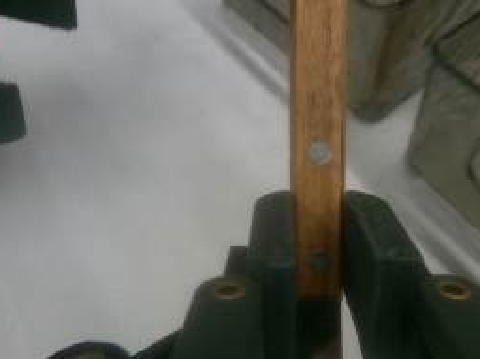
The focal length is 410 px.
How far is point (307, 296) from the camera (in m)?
0.089
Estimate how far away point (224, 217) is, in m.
0.211
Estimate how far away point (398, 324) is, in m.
0.072
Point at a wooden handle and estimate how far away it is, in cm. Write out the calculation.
Position in the image: (311, 27)
Opposite edges: (292, 133), (345, 133)
Span in the image = 345 − 292 = 53 px
Real span ≈ 1.1 cm
Distance = focal length × real span / span in the image = 410 × 1.1 / 53 = 8.5 cm
